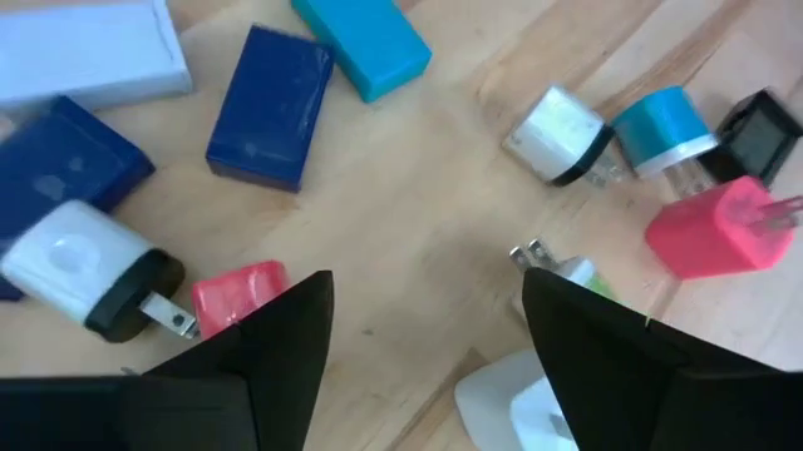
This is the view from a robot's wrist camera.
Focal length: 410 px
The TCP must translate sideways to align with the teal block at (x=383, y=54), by 2 centimeters left.
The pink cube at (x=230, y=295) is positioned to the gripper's left.
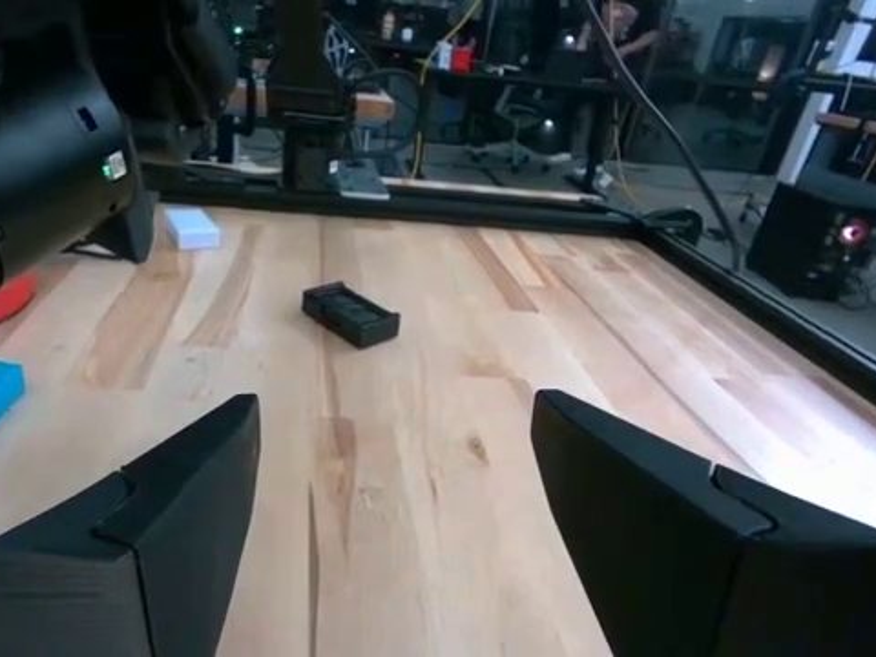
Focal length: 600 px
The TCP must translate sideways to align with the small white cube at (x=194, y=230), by 15 centimeters left.
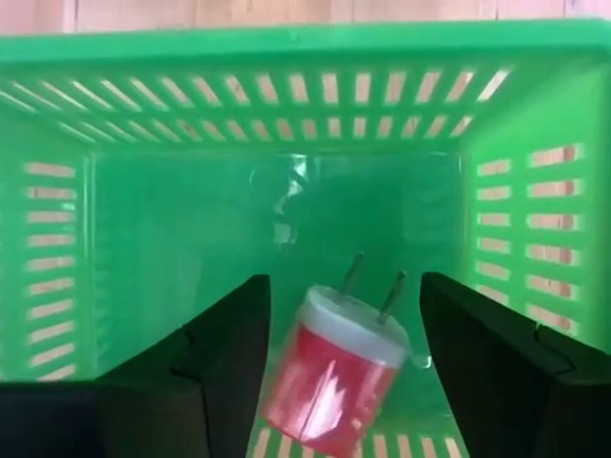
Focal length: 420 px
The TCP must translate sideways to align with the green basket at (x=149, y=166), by 7 centimeters left.
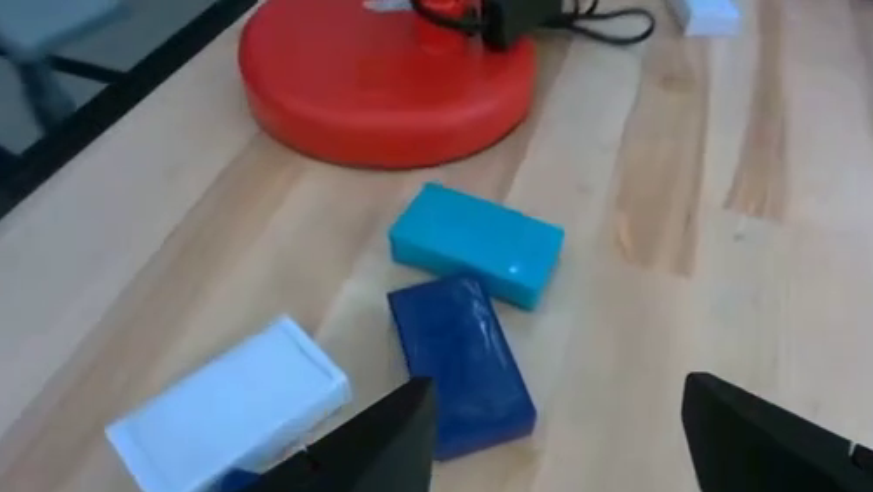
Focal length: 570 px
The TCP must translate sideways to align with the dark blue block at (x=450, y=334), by 3 centimeters left.
